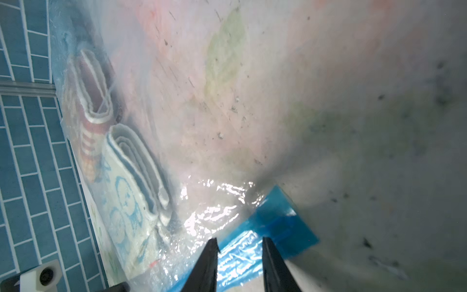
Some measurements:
Query: Distance from the end of the fingers to the towel located at (137,206), please.
Result: 130 mm
